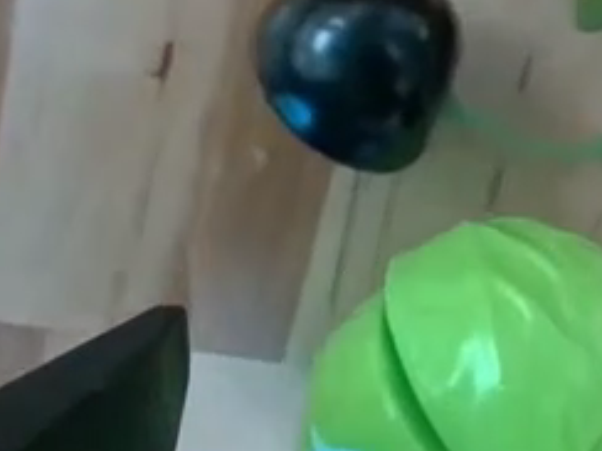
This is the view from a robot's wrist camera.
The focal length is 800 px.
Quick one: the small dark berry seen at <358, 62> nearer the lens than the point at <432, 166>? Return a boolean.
true
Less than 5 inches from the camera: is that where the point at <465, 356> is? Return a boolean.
true
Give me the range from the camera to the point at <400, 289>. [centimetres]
Its depth is about 9.2 centimetres.
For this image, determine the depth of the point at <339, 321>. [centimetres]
About 11.8 centimetres.
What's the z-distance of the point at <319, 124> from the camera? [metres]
Roughly 0.091 metres from the viewpoint.
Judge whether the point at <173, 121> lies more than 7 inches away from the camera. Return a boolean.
false
